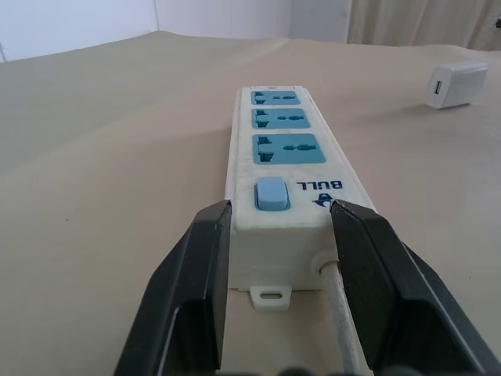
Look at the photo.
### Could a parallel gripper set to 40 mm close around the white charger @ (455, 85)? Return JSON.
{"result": false}

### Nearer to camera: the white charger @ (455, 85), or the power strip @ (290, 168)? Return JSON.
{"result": "power strip"}

